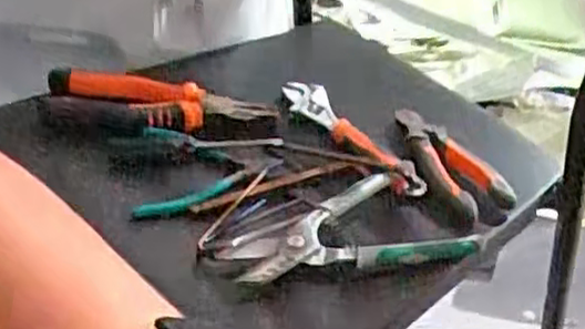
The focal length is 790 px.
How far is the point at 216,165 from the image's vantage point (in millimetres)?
679

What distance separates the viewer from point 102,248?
29.2 centimetres

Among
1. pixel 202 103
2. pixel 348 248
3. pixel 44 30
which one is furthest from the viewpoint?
pixel 44 30

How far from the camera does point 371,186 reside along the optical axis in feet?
2.06

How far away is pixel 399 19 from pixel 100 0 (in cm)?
51.6

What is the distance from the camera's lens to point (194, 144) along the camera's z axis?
2.211 feet

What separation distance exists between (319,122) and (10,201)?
469 millimetres

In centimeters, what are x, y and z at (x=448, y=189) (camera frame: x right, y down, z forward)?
(13.1, 2.2, 65.7)

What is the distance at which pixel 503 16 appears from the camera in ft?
3.51

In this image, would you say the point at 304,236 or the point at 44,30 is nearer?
the point at 304,236

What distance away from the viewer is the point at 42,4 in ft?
2.78

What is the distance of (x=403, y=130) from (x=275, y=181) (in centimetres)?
14.6

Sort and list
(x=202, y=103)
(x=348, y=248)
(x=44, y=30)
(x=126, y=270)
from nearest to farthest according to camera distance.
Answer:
1. (x=126, y=270)
2. (x=348, y=248)
3. (x=202, y=103)
4. (x=44, y=30)

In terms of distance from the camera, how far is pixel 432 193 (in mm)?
663

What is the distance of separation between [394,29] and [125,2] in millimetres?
505

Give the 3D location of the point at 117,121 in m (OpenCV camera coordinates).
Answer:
(-0.150, -0.037, 0.690)

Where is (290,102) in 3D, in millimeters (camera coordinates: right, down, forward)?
(-1, -59, 751)

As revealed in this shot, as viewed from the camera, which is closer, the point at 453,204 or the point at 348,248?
the point at 348,248

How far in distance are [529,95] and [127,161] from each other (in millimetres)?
646

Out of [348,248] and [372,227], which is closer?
[348,248]

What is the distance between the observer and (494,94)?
1.10 metres

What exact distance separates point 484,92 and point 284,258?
622mm

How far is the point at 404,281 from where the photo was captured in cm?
57.8
